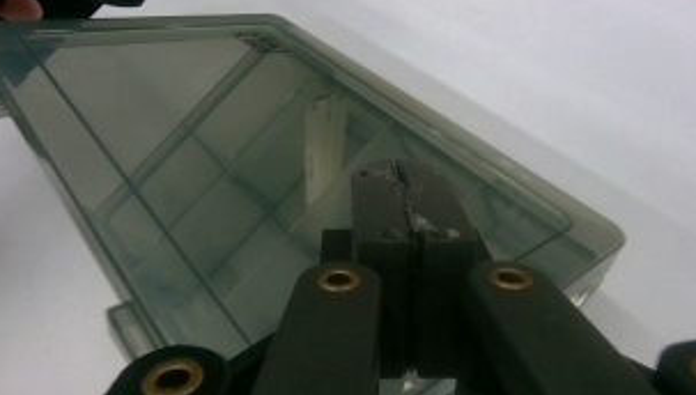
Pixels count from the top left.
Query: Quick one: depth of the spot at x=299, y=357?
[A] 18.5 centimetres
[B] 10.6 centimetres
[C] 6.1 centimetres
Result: C
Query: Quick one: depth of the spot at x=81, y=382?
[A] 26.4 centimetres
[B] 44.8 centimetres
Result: A
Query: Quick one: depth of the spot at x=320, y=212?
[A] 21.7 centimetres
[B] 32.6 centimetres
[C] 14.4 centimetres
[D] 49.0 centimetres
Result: A
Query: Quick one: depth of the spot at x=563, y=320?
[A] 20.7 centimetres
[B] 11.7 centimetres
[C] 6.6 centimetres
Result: C
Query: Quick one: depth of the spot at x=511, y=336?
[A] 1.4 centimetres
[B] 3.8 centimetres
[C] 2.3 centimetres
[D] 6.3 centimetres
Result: D
